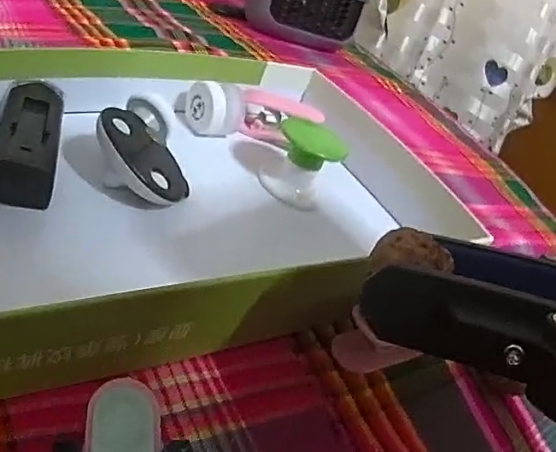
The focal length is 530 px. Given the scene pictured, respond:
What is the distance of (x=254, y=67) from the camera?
283mm

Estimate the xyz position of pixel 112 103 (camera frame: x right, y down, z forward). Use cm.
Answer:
(-7.7, -6.1, 24.3)

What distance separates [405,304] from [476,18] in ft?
3.114

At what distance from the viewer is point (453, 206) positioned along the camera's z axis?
0.815ft

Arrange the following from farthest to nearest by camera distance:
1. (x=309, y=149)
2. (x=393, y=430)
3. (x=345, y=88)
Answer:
(x=345, y=88)
(x=309, y=149)
(x=393, y=430)

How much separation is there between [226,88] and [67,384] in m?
0.170

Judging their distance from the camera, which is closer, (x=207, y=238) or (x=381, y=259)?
(x=381, y=259)

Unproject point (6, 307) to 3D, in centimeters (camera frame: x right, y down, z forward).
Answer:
(-7.9, 2.3, 13.9)

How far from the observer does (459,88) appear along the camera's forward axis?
0.972 metres

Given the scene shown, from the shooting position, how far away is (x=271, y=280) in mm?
146

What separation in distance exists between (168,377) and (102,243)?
2.26 inches

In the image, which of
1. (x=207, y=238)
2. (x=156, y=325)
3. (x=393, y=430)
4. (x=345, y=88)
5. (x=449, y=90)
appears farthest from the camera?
(x=449, y=90)

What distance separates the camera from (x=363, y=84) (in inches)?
18.41

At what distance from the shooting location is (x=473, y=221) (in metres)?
0.239

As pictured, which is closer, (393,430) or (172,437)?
(172,437)

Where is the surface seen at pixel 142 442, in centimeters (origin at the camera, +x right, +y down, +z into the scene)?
(-2.8, 4.6, 10.4)

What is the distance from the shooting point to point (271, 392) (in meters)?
0.158

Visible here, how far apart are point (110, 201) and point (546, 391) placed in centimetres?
16.2

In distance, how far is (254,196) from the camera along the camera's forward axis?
9.39 inches

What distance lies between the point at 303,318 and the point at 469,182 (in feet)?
0.859

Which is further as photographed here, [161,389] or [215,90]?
[215,90]

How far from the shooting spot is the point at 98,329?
0.385 ft

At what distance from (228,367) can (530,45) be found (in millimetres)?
965
